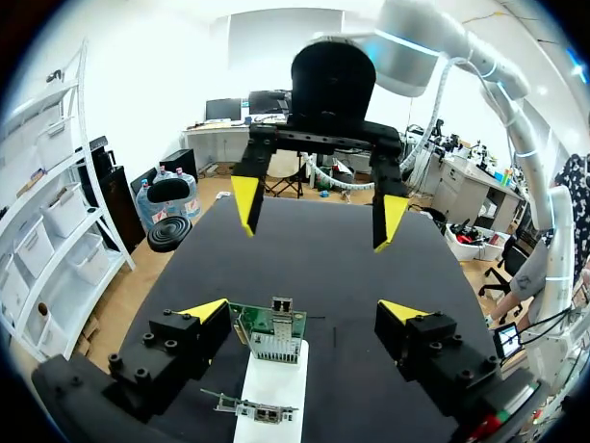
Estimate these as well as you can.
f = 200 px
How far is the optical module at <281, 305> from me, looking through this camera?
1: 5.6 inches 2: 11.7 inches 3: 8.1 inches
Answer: 1
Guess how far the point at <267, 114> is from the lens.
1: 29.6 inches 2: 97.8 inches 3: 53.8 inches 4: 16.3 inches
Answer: 2
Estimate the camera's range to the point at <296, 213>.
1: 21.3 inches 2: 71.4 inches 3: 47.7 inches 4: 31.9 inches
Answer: 1
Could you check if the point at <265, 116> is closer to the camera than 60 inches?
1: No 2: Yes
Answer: 1
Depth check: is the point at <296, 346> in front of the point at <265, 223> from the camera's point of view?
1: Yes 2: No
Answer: 1
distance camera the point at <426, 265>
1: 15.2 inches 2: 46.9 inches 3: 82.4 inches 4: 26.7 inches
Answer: 1
